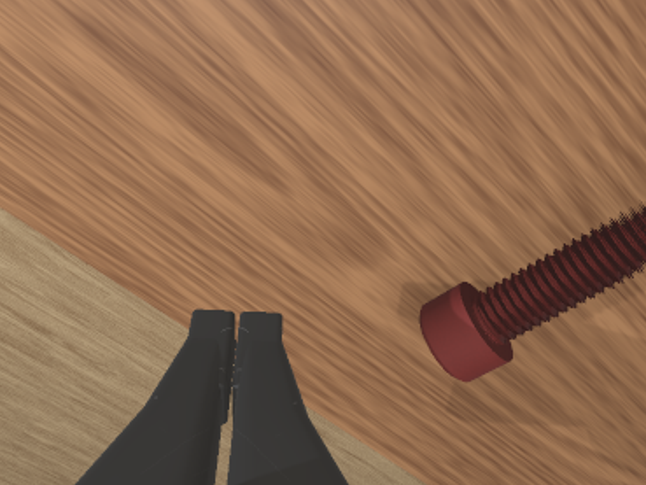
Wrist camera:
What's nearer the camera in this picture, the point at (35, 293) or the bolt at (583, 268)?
It's the bolt at (583, 268).

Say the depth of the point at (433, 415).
231 mm or so.

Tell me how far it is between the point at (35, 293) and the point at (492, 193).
Just about 1054 mm.

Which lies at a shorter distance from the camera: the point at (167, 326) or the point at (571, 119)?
That's the point at (571, 119).

